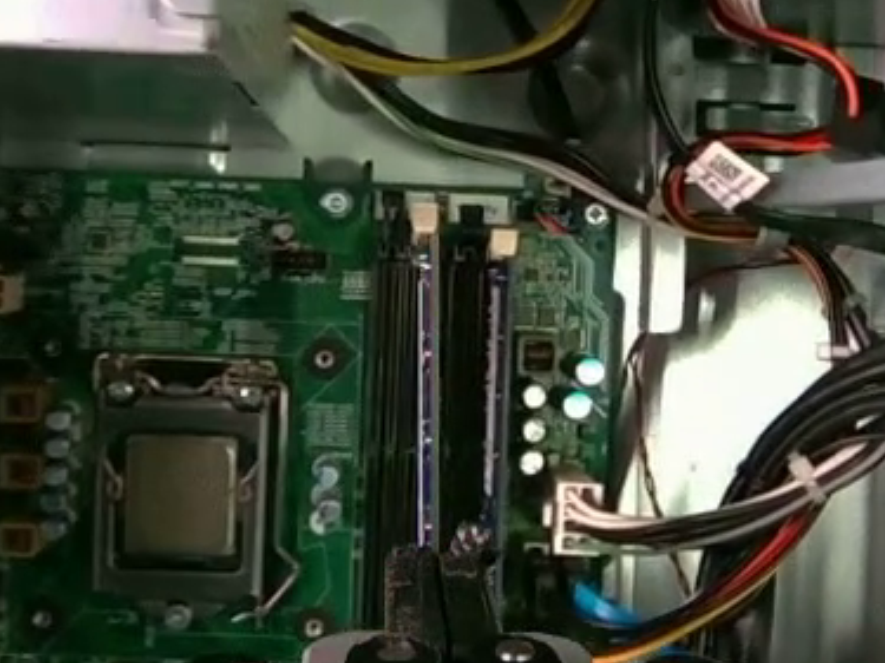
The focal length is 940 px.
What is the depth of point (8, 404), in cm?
25.3
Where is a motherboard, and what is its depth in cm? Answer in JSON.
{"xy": [102, 430], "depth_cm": 25.4}
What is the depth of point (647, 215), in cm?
25.1
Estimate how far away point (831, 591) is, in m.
0.282
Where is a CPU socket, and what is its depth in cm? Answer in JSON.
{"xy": [189, 425], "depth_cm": 25.4}
